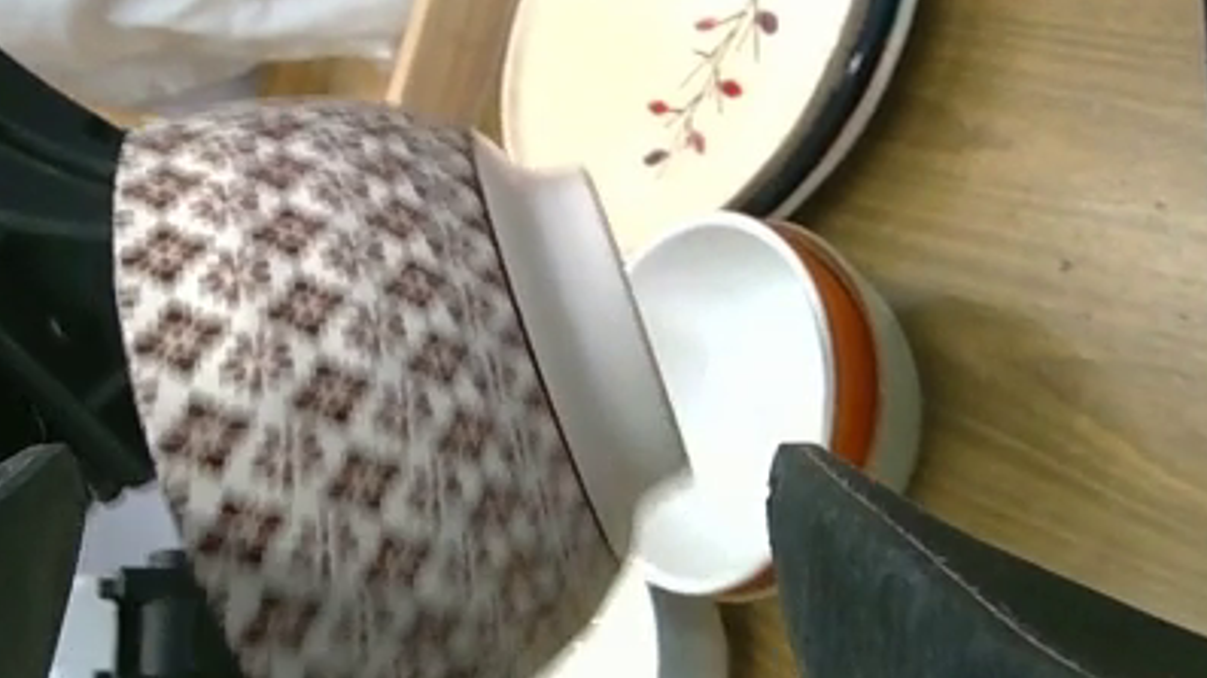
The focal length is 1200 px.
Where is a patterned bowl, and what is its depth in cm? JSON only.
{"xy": [396, 548], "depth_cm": 14.8}
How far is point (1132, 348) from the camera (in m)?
0.334
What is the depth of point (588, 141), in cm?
50.0
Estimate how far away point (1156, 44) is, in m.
0.343
